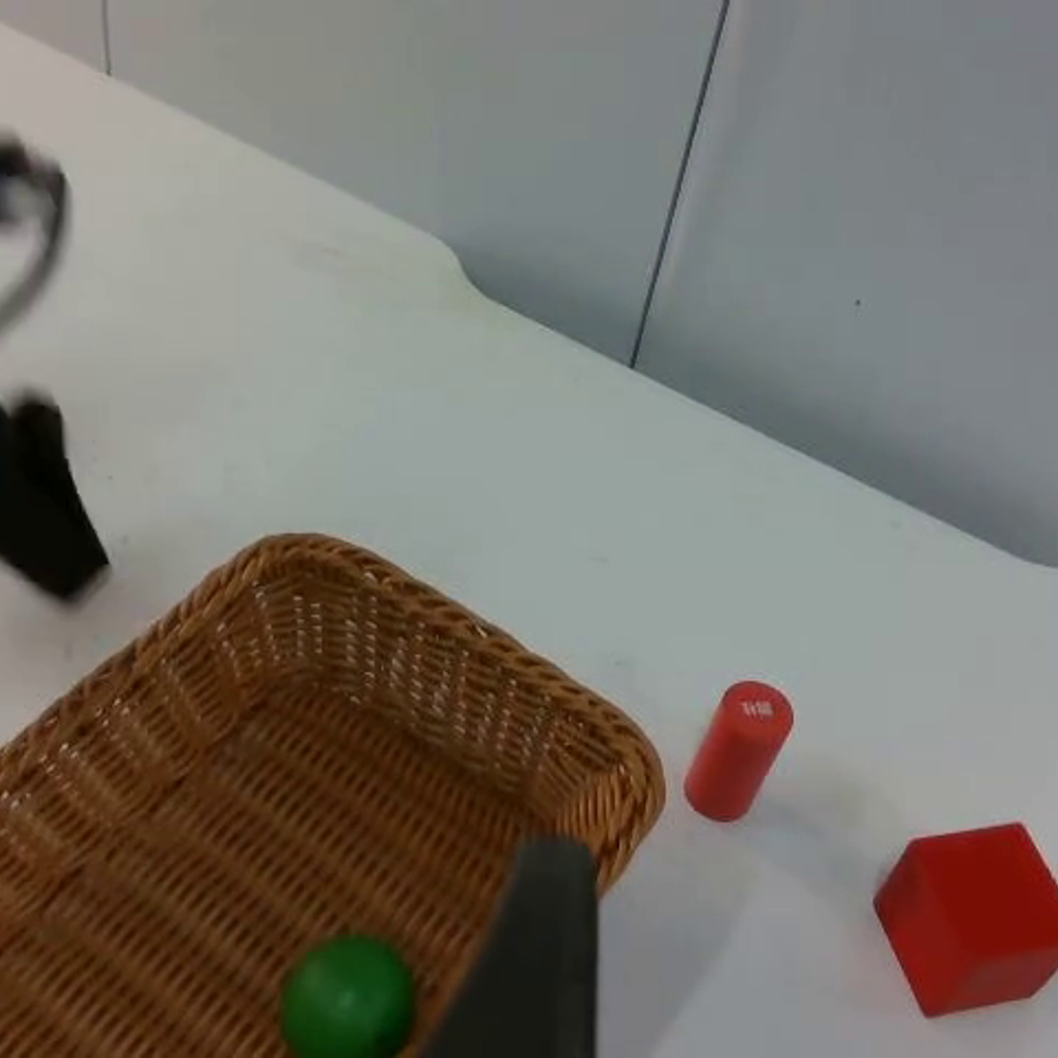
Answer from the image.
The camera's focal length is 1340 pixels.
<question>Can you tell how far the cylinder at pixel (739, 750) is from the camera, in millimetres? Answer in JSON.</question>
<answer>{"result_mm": 530}</answer>
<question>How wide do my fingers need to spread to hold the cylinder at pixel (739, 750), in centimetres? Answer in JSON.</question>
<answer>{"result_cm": 2.8}</answer>
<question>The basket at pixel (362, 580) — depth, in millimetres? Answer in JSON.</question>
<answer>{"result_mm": 540}</answer>
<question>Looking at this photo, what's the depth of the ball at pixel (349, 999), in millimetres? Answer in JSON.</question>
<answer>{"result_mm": 434}</answer>
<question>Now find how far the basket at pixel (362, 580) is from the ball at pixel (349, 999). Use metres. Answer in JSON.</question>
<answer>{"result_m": 0.171}</answer>
